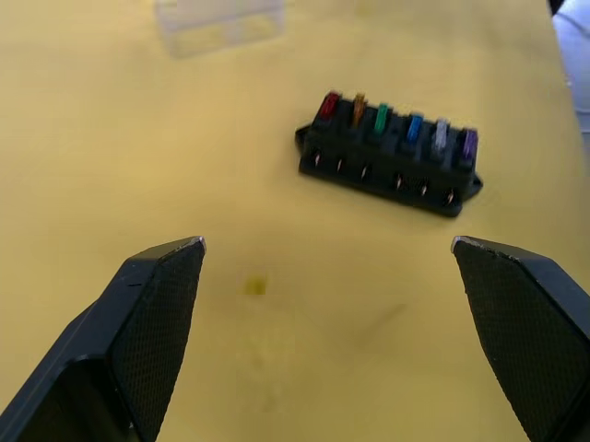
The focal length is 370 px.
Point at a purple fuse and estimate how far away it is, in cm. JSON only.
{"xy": [470, 146], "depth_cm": 18.6}
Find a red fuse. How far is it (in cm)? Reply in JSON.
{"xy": [328, 106], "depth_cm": 20.4}
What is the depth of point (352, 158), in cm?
20.2
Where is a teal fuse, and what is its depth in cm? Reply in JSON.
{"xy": [382, 112], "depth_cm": 19.7}
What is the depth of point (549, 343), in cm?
6.3
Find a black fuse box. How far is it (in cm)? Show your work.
Position in the image: (382, 152)
Endpoints: (378, 194), (402, 115)
Apparent span = √((402 − 378)² + (194 − 115)²) = 83 px
Actual span ≈ 4.6 cm
Depth = focal length × actual span / apparent span = 370 × 4.6 / 83 = 20.5 cm
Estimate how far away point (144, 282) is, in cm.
6.8
